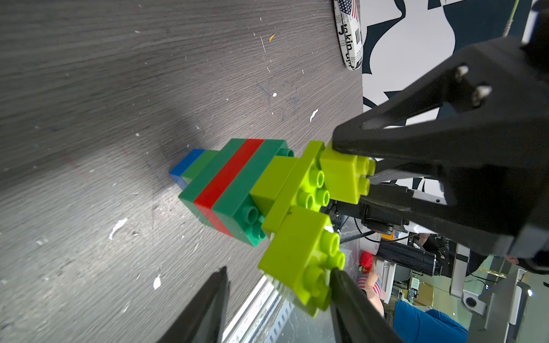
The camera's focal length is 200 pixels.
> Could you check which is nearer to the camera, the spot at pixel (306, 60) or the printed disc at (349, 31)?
The spot at pixel (306, 60) is nearer the lens.
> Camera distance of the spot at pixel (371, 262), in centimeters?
About 69.7 centimeters from the camera.
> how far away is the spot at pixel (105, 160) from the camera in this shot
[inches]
That's 5.5 inches.
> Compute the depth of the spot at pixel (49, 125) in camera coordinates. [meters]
Around 0.118 meters.
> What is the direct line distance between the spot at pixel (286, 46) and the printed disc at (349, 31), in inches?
I'd say 7.0 inches.
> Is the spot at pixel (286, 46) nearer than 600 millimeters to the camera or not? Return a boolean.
True
